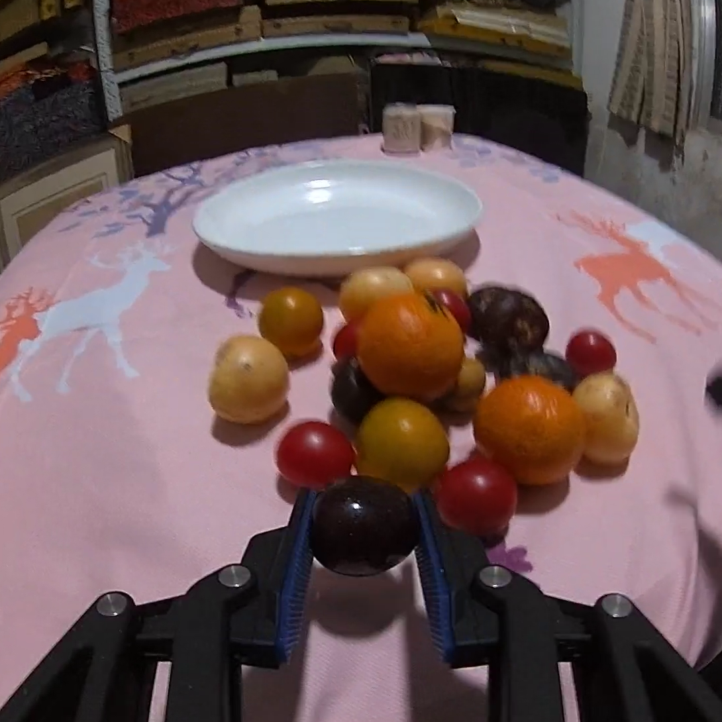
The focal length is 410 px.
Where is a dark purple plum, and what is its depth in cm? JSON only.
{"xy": [361, 526], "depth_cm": 9.0}
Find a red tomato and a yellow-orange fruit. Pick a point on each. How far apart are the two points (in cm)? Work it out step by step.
Red tomato: pixel (314, 454), depth: about 15.2 cm
Yellow-orange fruit: pixel (403, 441), depth: about 14.4 cm
Gap in the image plane: about 3.3 cm
Depth gap = 15.2 - 14.4 = 0.8 cm
Distance = sqrt(gap in the image plane^2 + depth gap^2) = sqrt(3.3^2 + 0.8^2) = 3.4 cm
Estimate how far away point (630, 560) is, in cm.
13.0
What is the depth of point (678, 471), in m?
0.158
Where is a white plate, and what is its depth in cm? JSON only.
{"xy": [336, 218], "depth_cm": 36.2}
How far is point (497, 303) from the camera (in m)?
0.208
